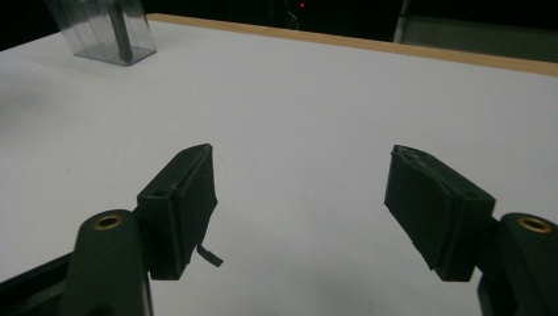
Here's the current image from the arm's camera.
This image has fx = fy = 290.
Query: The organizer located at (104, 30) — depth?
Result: The camera is separated from the organizer located at (104, 30) by 36.8 centimetres.
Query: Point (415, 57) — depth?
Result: The camera is separated from point (415, 57) by 35.8 centimetres.
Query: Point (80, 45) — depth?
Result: The camera is separated from point (80, 45) by 41.3 centimetres.
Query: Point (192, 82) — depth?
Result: The camera is separated from point (192, 82) by 34.7 centimetres.
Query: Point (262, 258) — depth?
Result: The camera is separated from point (262, 258) by 16.8 centimetres.
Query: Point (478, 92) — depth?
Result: The camera is separated from point (478, 92) by 28.7 centimetres.
